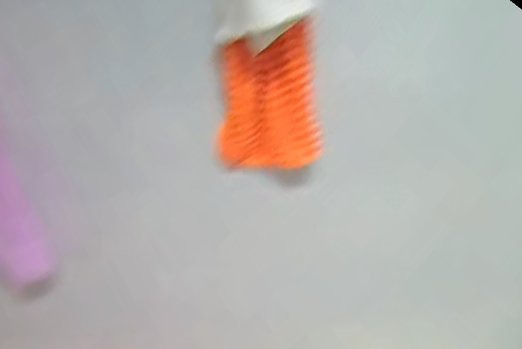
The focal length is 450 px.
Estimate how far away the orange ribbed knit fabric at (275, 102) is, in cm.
61.4
